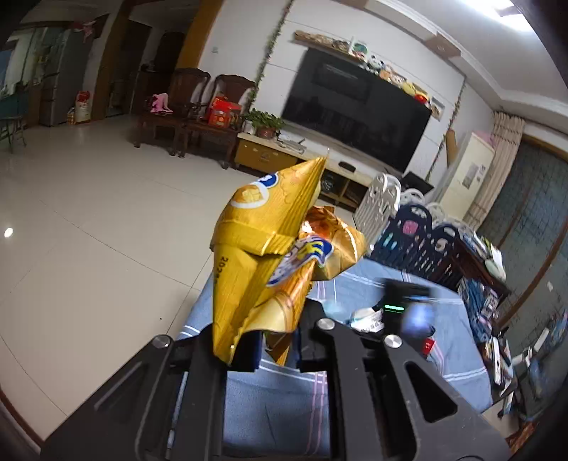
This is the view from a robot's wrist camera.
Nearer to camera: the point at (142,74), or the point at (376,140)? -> point at (376,140)
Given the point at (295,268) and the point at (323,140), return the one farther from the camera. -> point at (323,140)
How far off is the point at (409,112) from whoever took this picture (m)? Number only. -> 1.98
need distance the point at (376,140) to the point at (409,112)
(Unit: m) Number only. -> 0.59
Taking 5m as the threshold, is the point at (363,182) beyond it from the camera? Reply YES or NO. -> NO
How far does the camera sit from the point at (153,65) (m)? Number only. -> 3.03
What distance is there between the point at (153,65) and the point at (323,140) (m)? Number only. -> 3.93
